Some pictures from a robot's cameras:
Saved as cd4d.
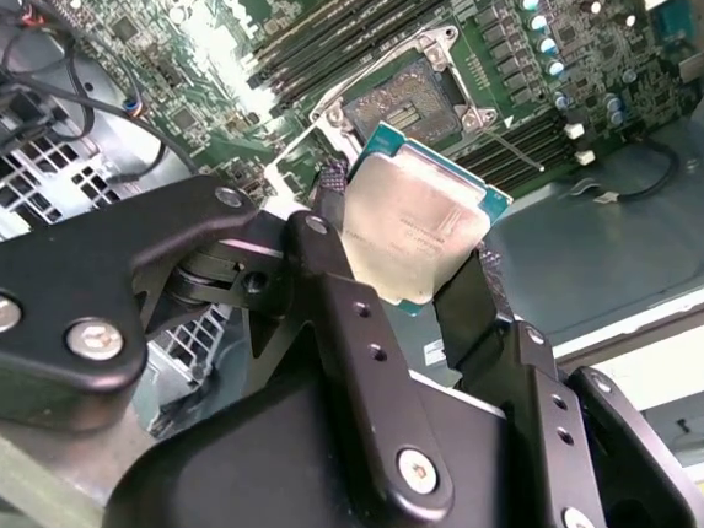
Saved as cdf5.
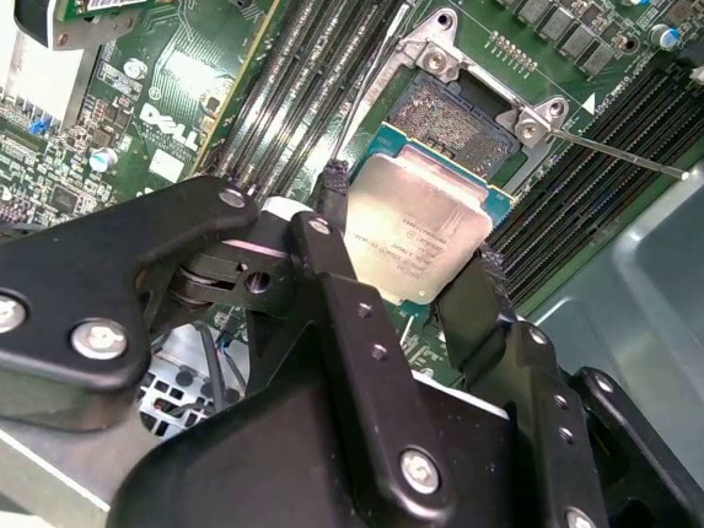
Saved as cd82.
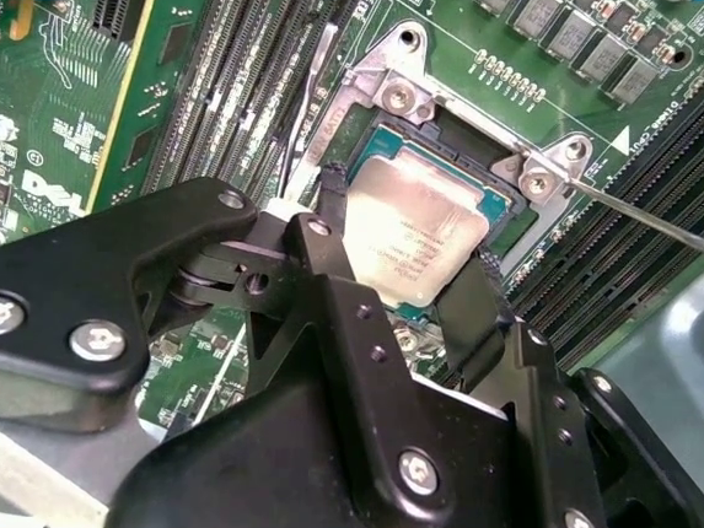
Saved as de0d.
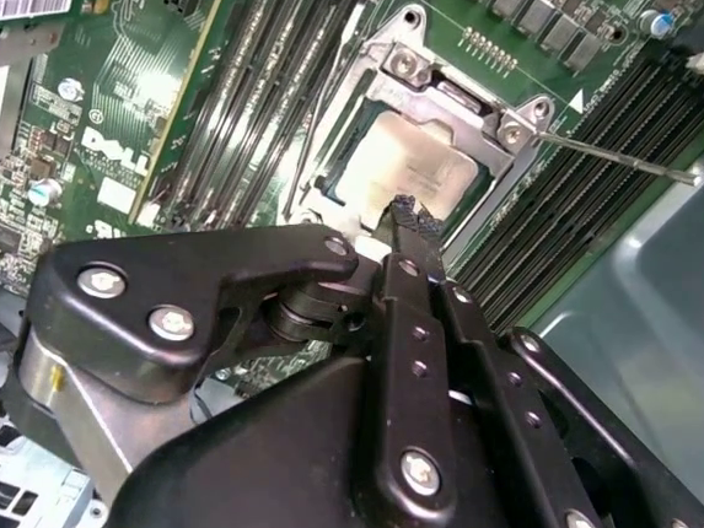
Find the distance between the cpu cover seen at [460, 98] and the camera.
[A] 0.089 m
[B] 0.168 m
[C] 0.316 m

[B]

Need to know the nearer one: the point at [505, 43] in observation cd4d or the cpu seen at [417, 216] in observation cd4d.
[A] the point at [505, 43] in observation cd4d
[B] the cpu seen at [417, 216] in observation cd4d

[B]

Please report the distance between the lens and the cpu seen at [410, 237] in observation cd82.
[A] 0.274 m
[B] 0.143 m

[B]

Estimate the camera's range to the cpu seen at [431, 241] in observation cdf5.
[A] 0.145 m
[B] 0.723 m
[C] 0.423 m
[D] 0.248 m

[A]

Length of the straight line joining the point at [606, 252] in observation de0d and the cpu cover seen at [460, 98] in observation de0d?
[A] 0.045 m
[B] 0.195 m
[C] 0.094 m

[C]

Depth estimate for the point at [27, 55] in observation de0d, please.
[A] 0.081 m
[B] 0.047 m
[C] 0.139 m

[C]

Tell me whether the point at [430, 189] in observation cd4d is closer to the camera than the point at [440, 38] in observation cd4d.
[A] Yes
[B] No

[A]

